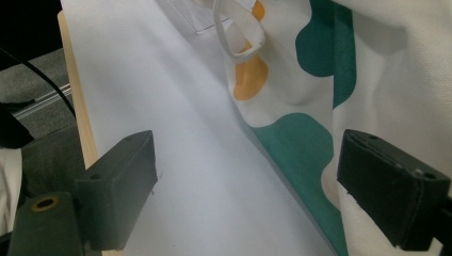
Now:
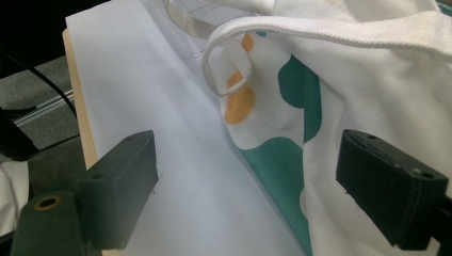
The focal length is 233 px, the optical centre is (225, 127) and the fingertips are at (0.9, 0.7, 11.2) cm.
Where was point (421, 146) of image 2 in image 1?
out of view
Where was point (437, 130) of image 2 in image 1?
out of view
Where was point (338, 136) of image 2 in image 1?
[378, 95]
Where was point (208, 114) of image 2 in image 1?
[215, 93]
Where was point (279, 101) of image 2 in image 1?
[297, 71]
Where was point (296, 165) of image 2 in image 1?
[315, 143]
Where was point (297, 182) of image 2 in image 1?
[318, 161]
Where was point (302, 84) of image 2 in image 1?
[325, 47]
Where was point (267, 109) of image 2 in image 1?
[281, 82]
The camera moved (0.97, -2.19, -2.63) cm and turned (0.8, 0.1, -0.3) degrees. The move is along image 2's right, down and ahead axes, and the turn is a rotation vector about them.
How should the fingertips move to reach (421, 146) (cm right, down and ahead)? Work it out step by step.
Same point in image 1: out of view, so can't triangulate
Estimated depth ≈ 13.0 cm
Right of the camera ≈ 11.1 cm
Down from the camera ≈ 1.1 cm
Offset = (right, down, depth) − fingertips = (11.1, 1.1, 13.0) − (0.9, 0.7, 11.2) = (10.2, 0.4, 1.8) cm
If I closed now, would that point be between the fingertips? no
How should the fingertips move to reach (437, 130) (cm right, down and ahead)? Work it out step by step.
Same point in image 1: out of view, so can't triangulate
Estimated depth ≈ 12.8 cm
Right of the camera ≈ 11.8 cm
Down from the camera ≈ 0.2 cm
Offset = (right, down, depth) − fingertips = (11.8, 0.2, 12.8) − (0.9, 0.7, 11.2) = (10.9, -0.5, 1.6) cm
If I closed now, would that point be between the fingertips? no
